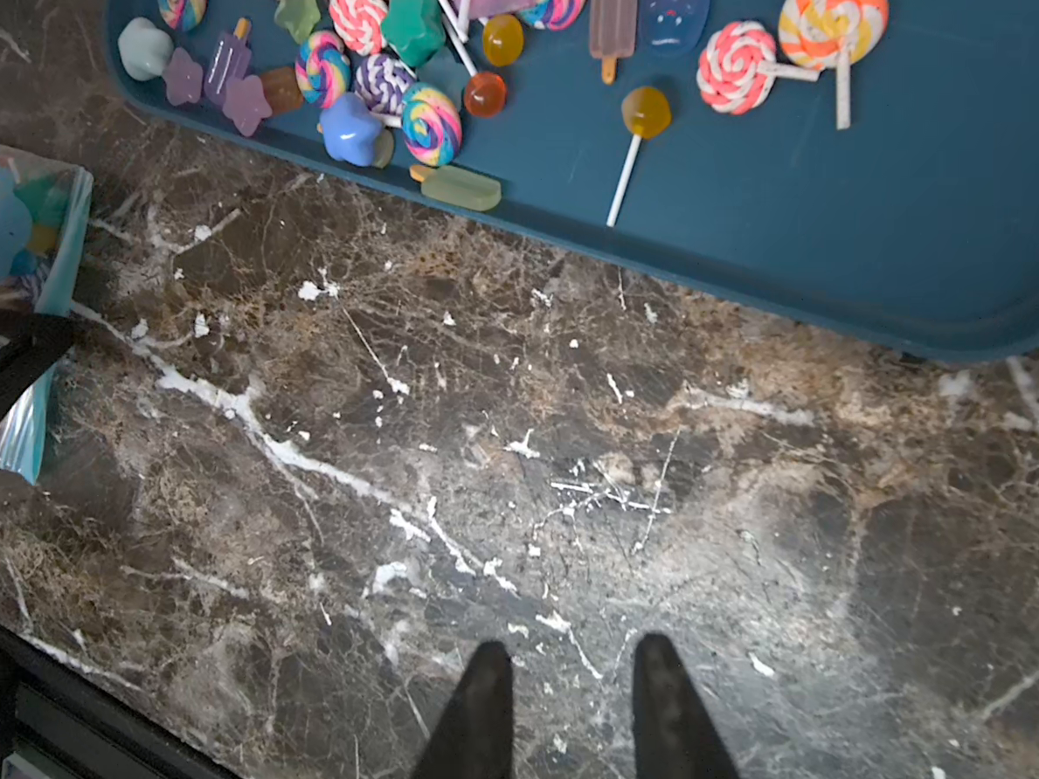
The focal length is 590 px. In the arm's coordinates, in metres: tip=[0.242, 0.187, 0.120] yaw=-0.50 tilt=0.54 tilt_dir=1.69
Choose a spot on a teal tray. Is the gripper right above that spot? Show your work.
Teal tray: at (917, 240)
Going straight down, the gripper lands at: (680, 484)
Gap right in the image ~ 0.068 m
Gap up in the image ~ 0.075 m
Image right, in the arm's axes = (cos(yaw), sin(yaw)) = (cos(-0.50), sin(-0.50)) = (0.878, -0.479)
Image up, in the arm's axes = (-sin(yaw), cos(yaw)) = (0.479, 0.878)
Move = gap right * image right + gap up * image up = 0.068 * (0.878, -0.479) + 0.075 * (0.479, 0.878) = (0.096, 0.033) m
Target = tip + move = (0.242, 0.187) + (0.096, 0.033) = (0.338, 0.220) m
Distance to move = sqrt(0.096**2 + 0.033**2) = 0.102 m
Lined up (within 0.02 m)? 0.102 >= 0.02, so no
